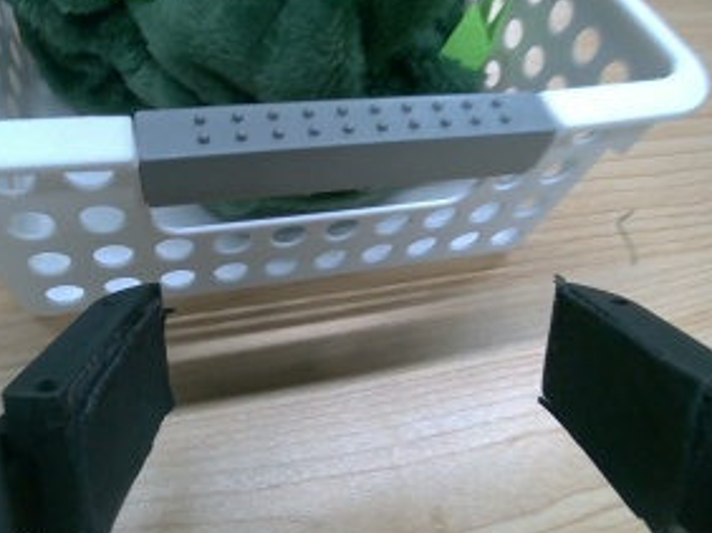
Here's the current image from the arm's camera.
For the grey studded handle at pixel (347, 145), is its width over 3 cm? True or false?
false
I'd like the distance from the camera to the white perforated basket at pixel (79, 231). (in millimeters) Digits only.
116
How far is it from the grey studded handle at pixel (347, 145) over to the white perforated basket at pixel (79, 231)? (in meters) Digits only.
0.060
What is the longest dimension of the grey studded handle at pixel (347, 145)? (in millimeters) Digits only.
79
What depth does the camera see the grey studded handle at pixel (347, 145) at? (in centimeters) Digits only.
9.8
